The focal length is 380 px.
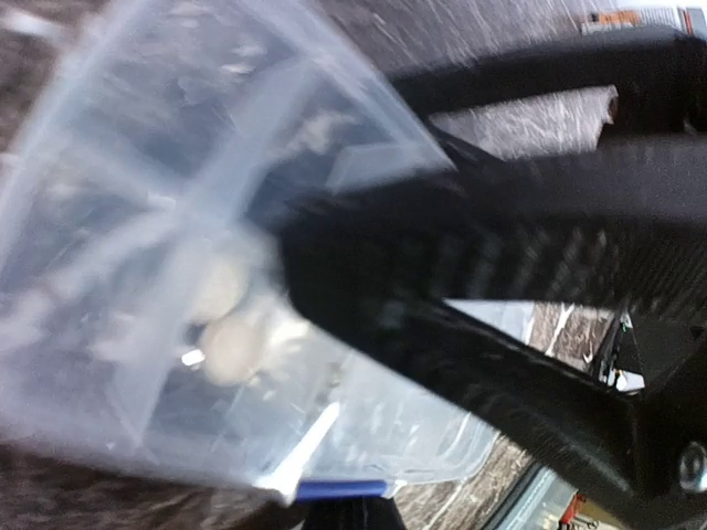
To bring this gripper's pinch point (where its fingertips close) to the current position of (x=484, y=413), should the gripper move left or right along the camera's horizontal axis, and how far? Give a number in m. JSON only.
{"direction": "right", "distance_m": 0.017}

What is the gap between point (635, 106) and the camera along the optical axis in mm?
62

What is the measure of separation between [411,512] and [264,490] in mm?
81

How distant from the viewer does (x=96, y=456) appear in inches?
2.06

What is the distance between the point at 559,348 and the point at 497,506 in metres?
0.119

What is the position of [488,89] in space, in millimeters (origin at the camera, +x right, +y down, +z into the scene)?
(30, -36, 68)

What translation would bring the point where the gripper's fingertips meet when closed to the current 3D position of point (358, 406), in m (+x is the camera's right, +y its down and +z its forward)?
(0.001, -0.017, 0.003)

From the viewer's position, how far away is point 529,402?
45 mm

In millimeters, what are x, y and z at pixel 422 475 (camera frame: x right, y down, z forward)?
(30, 79, 126)

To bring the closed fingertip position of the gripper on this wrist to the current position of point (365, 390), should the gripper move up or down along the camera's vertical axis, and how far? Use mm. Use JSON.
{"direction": "up", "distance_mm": 22}

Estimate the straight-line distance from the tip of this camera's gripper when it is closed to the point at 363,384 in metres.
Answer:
0.024

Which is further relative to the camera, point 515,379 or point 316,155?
point 316,155

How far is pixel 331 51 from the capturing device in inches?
2.88

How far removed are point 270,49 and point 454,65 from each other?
0.037 metres

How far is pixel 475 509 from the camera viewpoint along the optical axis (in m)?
0.182

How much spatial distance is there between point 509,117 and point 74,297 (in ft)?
0.488

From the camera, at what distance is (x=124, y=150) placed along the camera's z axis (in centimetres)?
5.1

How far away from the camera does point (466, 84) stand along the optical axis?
6.9 cm

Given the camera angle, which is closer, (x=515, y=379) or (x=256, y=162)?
(x=515, y=379)

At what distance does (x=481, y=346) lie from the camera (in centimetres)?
4.8

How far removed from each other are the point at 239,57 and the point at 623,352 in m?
0.533

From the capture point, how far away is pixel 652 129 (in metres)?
0.062

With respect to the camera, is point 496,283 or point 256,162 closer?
point 496,283

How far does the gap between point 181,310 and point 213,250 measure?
1.2cm

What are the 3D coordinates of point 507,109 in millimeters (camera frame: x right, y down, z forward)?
(63, -61, 129)
